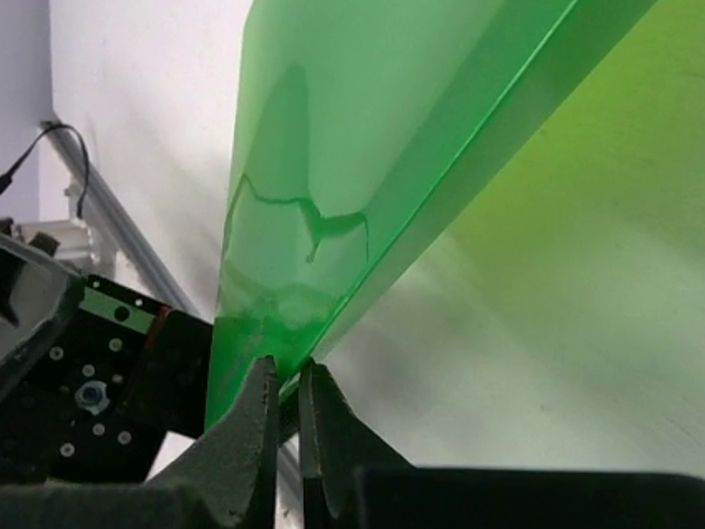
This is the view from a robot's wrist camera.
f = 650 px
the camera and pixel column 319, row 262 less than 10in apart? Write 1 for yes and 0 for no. 1
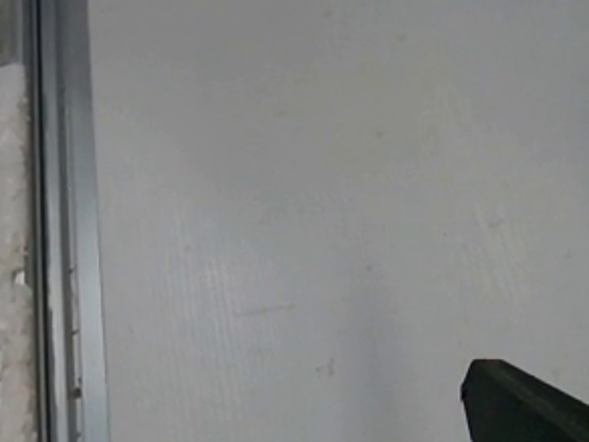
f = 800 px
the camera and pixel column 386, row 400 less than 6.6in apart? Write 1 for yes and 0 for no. 0
